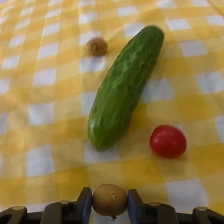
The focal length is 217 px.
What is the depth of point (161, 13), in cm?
26.9
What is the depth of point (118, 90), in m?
0.180
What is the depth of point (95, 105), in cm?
18.4
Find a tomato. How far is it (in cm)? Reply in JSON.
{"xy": [167, 141], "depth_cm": 16.5}
